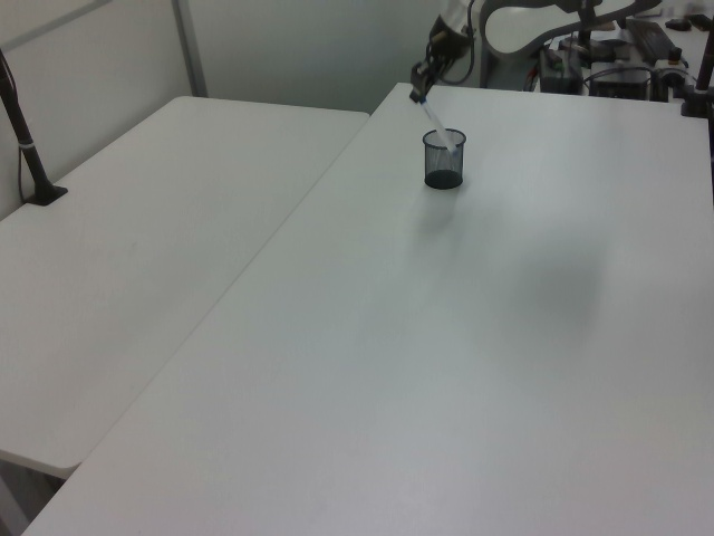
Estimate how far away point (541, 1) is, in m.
0.946
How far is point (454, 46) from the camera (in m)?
1.148
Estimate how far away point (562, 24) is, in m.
0.949
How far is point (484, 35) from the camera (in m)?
1.008
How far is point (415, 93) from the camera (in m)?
1.264
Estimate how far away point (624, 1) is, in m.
0.902
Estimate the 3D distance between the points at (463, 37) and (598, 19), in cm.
26.7
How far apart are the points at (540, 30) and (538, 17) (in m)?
0.019
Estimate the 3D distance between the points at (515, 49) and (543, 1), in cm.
7.6
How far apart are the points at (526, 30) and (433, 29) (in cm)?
23.5
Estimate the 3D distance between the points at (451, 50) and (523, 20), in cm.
20.9
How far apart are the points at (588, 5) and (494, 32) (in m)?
0.133
